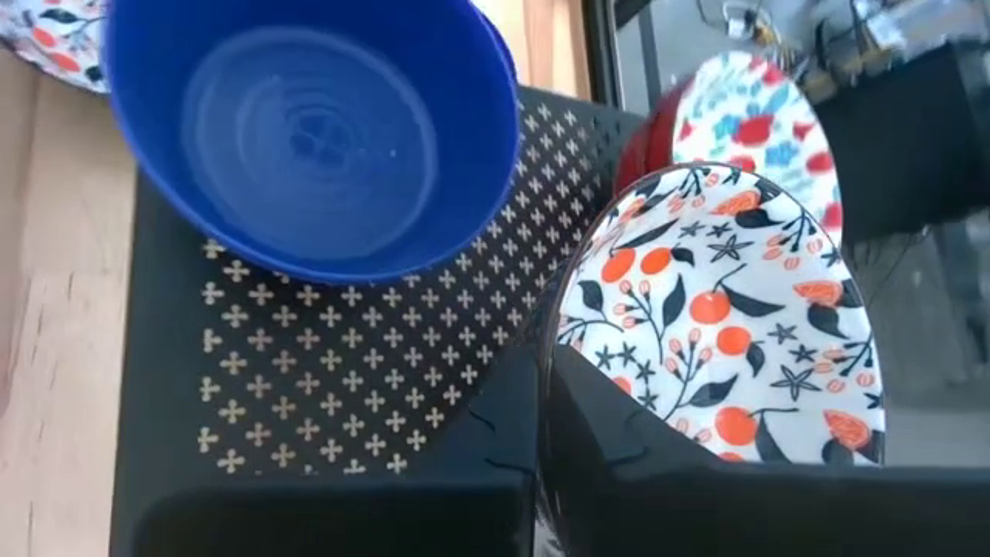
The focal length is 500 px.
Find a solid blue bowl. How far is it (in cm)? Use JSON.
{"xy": [317, 115], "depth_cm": 19.2}
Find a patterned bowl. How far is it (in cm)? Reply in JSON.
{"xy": [747, 121], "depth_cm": 24.3}
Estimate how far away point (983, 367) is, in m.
2.15
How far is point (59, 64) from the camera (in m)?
0.25
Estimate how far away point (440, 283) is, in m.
0.21
